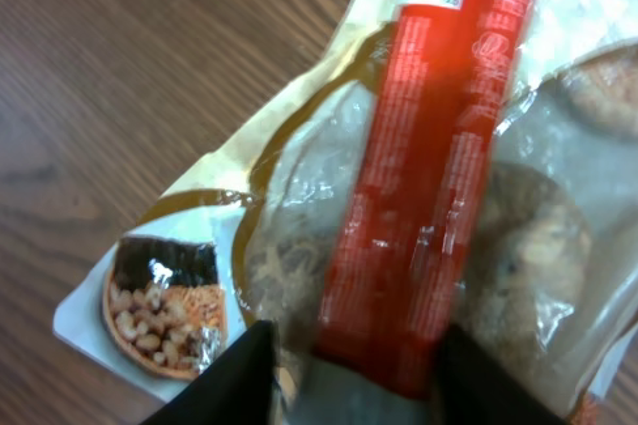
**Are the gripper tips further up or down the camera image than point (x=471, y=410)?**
up

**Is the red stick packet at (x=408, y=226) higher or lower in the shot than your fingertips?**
higher

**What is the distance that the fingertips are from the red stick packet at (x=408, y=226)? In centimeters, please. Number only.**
2.9

